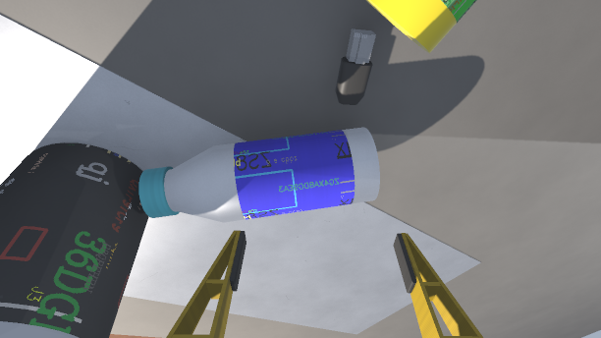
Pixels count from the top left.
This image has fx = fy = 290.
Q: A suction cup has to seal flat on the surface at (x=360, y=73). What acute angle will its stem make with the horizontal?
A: 89 deg
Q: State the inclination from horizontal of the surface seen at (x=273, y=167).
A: 54 deg
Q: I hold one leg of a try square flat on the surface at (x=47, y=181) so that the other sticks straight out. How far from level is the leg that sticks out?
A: 0 deg
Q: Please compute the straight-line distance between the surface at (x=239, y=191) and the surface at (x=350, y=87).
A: 9 cm
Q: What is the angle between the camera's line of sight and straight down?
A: 41 deg
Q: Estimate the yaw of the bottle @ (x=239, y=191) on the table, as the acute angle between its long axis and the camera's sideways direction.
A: 4 deg
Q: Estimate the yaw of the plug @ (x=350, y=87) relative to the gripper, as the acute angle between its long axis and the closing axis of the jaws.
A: 85 deg
